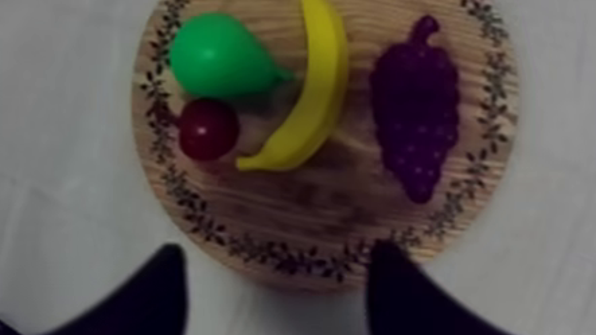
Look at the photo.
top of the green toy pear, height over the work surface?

about 5.5 centimetres

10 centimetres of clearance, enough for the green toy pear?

yes

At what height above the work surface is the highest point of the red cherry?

about 4.0 centimetres

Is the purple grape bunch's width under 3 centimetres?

no

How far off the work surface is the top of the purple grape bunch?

about 5.1 centimetres

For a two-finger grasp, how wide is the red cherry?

about 4.6 centimetres

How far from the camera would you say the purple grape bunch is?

about 34.5 centimetres

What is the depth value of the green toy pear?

about 36.0 centimetres

